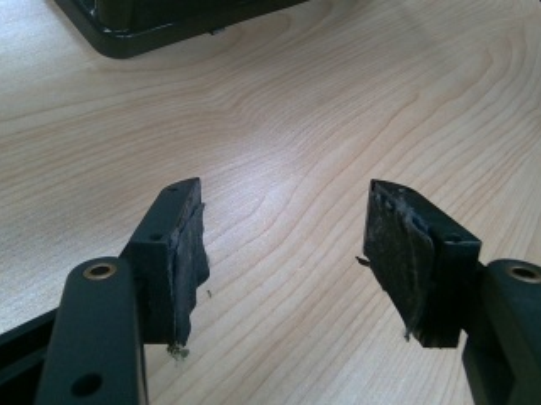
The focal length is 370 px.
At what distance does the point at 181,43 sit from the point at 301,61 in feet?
0.245

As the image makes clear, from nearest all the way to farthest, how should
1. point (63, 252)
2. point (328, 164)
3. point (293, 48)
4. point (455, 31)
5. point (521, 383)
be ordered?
point (521, 383) < point (63, 252) < point (328, 164) < point (293, 48) < point (455, 31)

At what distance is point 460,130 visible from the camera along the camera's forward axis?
261mm

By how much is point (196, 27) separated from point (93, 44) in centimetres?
5.6

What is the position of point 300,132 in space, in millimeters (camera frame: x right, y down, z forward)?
(16, -38, 199)

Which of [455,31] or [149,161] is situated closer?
[149,161]

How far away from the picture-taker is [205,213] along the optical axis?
15.5 cm

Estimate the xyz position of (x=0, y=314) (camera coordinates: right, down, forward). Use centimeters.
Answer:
(-8.6, 3.6, 11.0)

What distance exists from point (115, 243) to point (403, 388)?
0.131 m

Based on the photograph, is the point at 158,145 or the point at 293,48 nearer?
the point at 158,145

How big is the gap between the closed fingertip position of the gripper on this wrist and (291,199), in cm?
6.4

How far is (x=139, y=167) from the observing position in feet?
0.499

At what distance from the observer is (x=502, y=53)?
34.9 centimetres

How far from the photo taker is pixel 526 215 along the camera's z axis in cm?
24.6

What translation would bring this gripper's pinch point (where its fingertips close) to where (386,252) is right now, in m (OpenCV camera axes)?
(0.025, 0.006, -0.021)

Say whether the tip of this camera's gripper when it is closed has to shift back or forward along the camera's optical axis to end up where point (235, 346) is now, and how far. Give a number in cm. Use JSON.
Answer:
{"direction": "forward", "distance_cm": 2.3}

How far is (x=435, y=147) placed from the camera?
241 mm

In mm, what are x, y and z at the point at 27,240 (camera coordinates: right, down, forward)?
(-85, 13, 123)

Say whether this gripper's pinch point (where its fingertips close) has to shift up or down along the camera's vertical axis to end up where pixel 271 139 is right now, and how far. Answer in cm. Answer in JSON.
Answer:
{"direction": "up", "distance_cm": 3.9}

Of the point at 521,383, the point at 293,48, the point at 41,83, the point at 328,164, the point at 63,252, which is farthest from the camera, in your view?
the point at 293,48

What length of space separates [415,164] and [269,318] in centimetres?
13.6

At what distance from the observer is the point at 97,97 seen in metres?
0.159

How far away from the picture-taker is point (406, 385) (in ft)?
0.515

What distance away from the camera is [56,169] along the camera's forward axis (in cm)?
13.8

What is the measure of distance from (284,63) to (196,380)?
17.7 centimetres

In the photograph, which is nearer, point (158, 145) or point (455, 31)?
point (158, 145)

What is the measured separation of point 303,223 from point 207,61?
0.102 m
